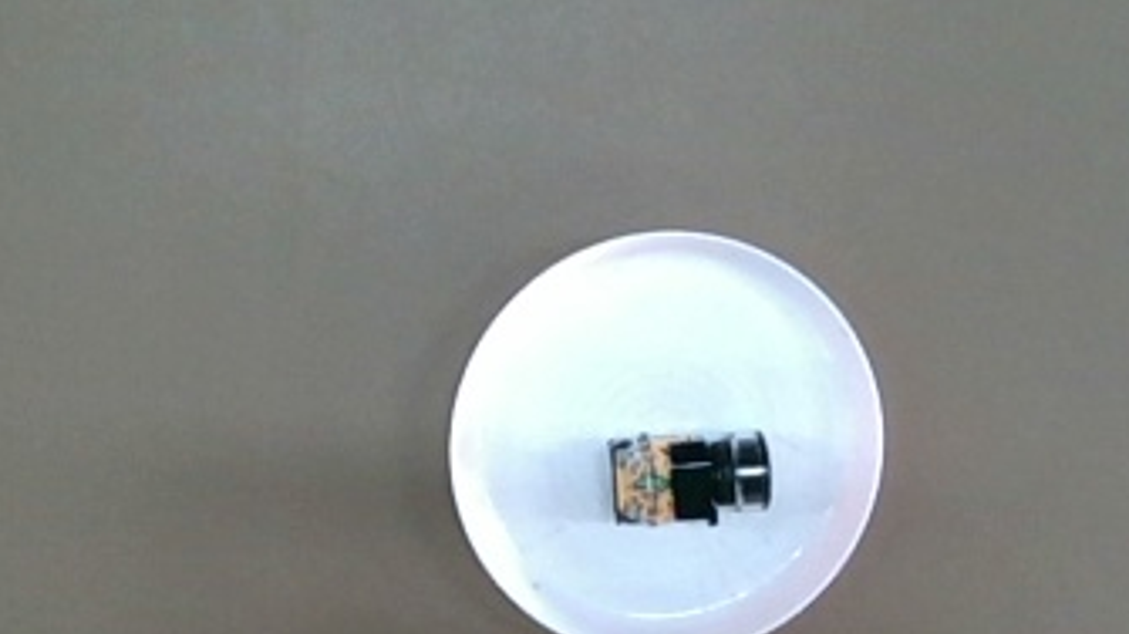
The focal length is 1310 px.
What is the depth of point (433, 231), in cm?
55.6
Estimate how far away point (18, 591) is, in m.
0.581
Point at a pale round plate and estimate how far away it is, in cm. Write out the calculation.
Location: (658, 328)
Edge pixels: (449, 446), (881, 446)
Size in the image = 881 - 449 = 432 px
True size: about 18.5 cm
Distance from the camera = focal length * true size / size in the image = 1310 * 18.5 / 432 = 56.1 cm
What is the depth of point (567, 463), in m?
0.574
